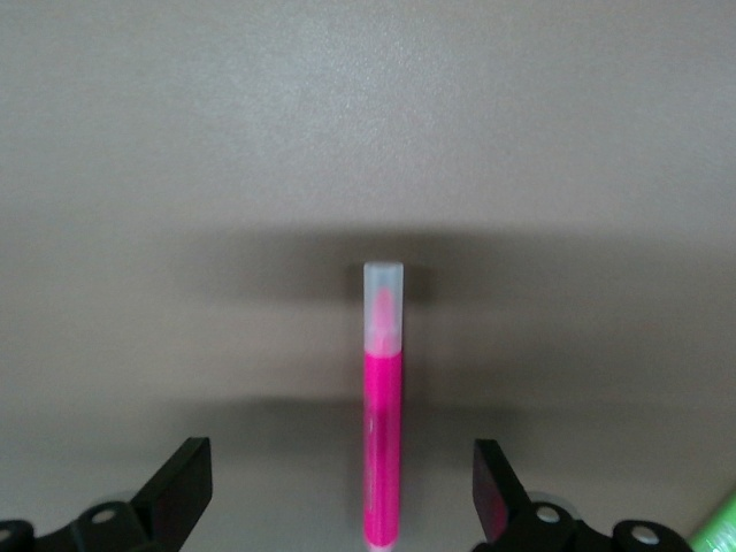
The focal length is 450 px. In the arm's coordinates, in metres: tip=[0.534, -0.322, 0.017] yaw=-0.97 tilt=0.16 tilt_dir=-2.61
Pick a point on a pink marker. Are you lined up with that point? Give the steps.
Pink marker: at (383, 443)
Where the gripper would land: (348, 410)
Gap right in the image ≈ 0.014 m
Gap up in the image ≈ -0.011 m
Image right, in the arm's axes = (cos(yaw), sin(yaw)) = (cos(-0.97), sin(-0.97)) = (0.565, -0.825)
Image up, in the arm's axes = (-sin(yaw), cos(yaw)) = (0.825, 0.565)
Move = gap right × image right + gap up × image up = 0.014 × (0.565, -0.825) + (-0.011) × (0.825, 0.565) = (-0.001, -0.018) m
New position = tip + move = (0.534, -0.322) + (-0.001, -0.018) = (0.533, -0.340) m
Distance to move = √((-0.001)² + (-0.018)²) = 0.018 m
Lined up (within 0.02 m)? 0.018 < 0.02, so yes
